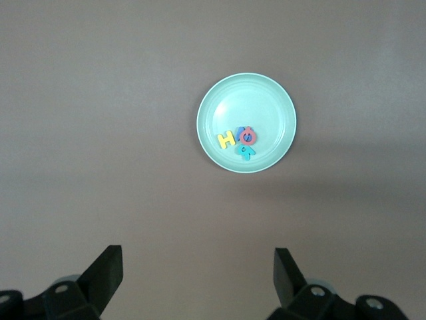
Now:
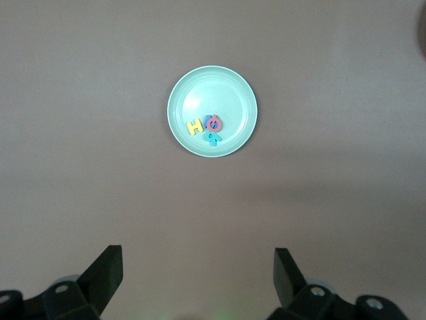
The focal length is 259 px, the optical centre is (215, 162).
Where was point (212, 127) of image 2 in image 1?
[246, 139]
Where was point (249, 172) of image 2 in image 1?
[285, 188]
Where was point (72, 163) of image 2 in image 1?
[95, 178]
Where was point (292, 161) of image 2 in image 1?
[334, 176]
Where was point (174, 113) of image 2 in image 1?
[203, 124]
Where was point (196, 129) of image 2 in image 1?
[227, 142]
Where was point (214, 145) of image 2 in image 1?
[247, 159]
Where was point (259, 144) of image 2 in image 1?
[297, 157]
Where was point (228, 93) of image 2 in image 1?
[263, 102]
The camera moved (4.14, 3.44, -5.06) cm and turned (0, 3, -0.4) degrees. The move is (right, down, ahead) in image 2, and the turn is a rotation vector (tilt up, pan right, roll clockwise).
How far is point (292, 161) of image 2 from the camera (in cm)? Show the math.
In image 1: (334, 176)
Lens distortion: small
With the camera's turn undone = (334, 176) rotated by (0, -3, 0.4) degrees = (318, 176)
Disparity in x = 318 - 292 = 26 px
Pixels from centre = 318 - 215 = 103 px
Depth = (focal length * move right - pixels from centre * move ahead) / disparity = (259 * 4.14 - 103 * (-5.06)) / 26 = (1072.26 - (-521.18)) / 26 = 1593.44 / 26 = 61.3 cm
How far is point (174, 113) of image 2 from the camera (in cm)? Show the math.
In image 1: (203, 124)
Lens distortion: small
With the camera's turn undone = (203, 124) rotated by (0, -3, 0.4) degrees = (190, 124)
Disparity in x = 190 - 174 = 16 px
Pixels from centre = 190 - 215 = -25 px
Depth = (focal length * move right - pixels from centre * move ahead) / disparity = (259 * 4.14 - (-25) * (-5.06)) / 16 = (1072.26 - 126.5) / 16 = 945.76 / 16 = 59.1 cm
